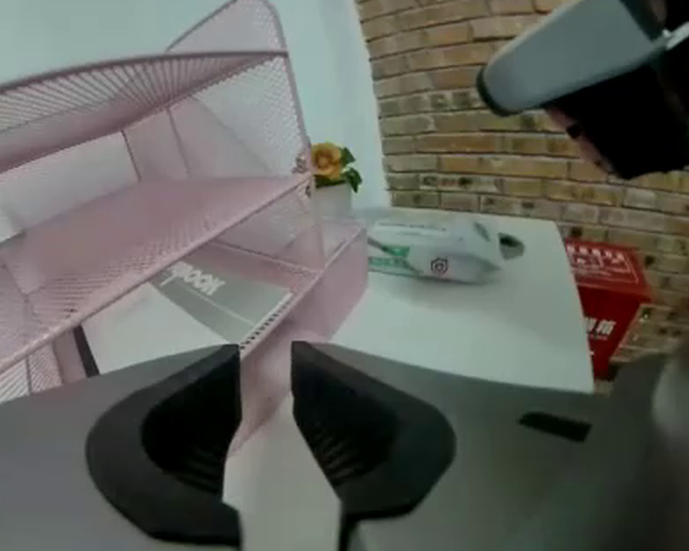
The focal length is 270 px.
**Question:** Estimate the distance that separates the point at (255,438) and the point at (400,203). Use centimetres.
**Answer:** 82.5 centimetres.

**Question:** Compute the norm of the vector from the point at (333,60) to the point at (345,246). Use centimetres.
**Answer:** 55.2 centimetres.

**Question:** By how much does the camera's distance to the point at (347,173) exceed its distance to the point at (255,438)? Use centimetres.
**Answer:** 23.3 centimetres.

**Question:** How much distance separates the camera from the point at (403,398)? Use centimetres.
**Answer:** 7.3 centimetres.

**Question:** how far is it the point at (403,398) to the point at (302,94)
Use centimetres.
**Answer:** 71.4 centimetres.

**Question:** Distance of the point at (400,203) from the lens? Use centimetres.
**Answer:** 88.0 centimetres.

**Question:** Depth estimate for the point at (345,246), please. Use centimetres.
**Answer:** 23.9 centimetres.

